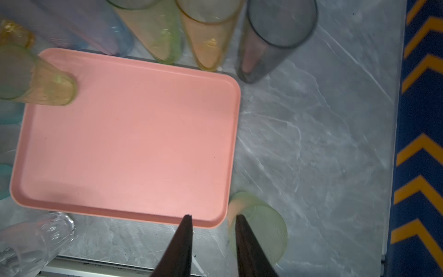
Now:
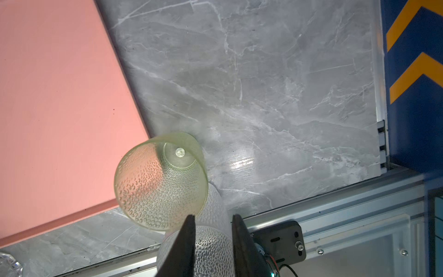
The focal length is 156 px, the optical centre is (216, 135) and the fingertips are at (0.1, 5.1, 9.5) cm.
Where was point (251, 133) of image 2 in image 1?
[293, 218]
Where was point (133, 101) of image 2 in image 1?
[230, 159]
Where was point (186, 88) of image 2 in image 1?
[264, 167]
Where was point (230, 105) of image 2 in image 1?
[286, 191]
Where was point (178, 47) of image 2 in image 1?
[270, 142]
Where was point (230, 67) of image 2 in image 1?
[296, 168]
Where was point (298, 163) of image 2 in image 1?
[318, 258]
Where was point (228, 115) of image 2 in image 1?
[283, 198]
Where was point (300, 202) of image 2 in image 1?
out of view
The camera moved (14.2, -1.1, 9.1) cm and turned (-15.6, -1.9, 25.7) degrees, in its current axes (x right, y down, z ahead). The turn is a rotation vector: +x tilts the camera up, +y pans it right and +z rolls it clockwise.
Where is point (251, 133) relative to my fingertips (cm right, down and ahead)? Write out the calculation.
Match in image 1: (293, 218)
Lens distortion: small
Corrected for the turn = (293, 218) rotated by (15.6, 1.9, -25.7) degrees = (312, 133)
Disparity in x = 312 - 251 = 61 px
Pixels from centre = 312 - 216 = 96 px
Depth = (focal length × move right - pixels from centre × move ahead) / disparity = (156 × 14.2 - 96 × 9.1) / 61 = (2215.2 - 873.6) / 61 = 1341.6 / 61 = 22.0 cm
Right of the camera = (x - centre x) × depth / focal length = (251 - 216) × 22.0 / 156 = 4.9 cm
Down from the camera = (y - centre y) × depth / focal length = (133 - 135) × 22.0 / 156 = -0.3 cm
From the fingertips = (right, down, depth) - fingertips = (4.9, -0.3, 22.0) - (0.1, 5.1, 9.5) = (4.8, -5.4, 12.5) cm
Would the fingertips close on that exact spot? no
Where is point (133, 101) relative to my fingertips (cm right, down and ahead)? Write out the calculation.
Match in image 1: (230, 159)
Lens distortion: small
Corrected for the turn = (230, 159) rotated by (15.6, 1.9, -25.7) degrees = (235, 108)
Disparity in x = 235 - 133 = 102 px
Pixels from centre = 235 - 216 = 19 px
Depth = (focal length × move right - pixels from centre × move ahead) / disparity = (156 × 14.2 - 19 × 9.1) / 102 = (2215.2 - 172.9) / 102 = 2042.3 / 102 = 20.0 cm
Right of the camera ≈ -10.7 cm
Down from the camera ≈ -4.1 cm
From the fingertips = (right, down, depth) - fingertips = (-10.7, -4.1, 20.0) - (0.1, 5.1, 9.5) = (-10.8, -9.2, 10.5) cm
Would the fingertips close on that exact spot? no
